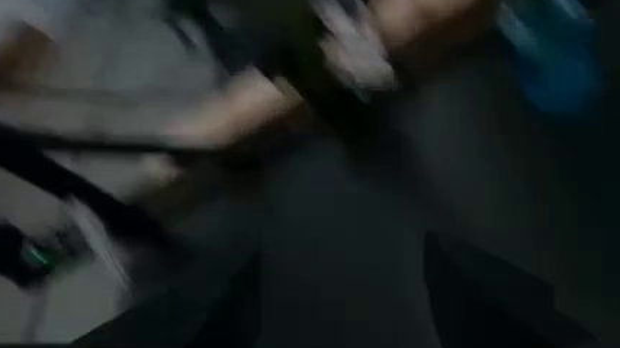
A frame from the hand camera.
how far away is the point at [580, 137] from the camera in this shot ~16in
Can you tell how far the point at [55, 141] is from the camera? ~22in
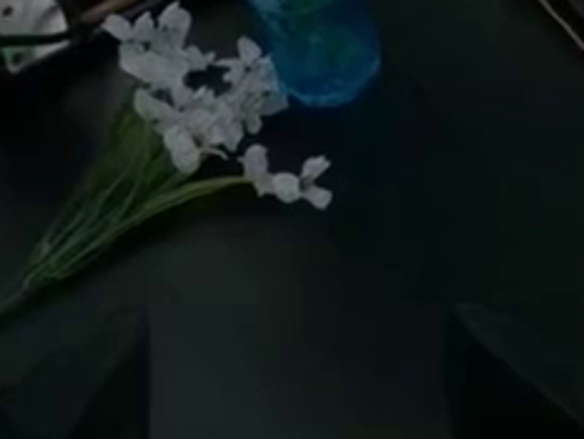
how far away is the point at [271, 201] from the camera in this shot ~18in
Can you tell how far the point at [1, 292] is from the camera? ~19in
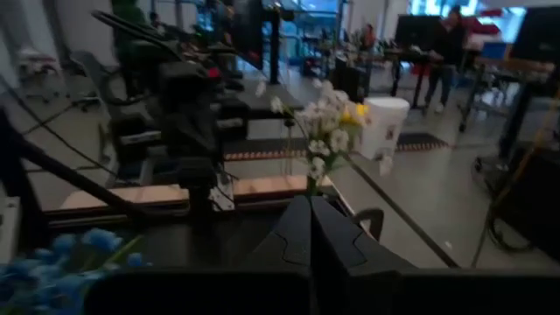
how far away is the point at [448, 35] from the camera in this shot ~158in
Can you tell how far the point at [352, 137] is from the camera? ~21in
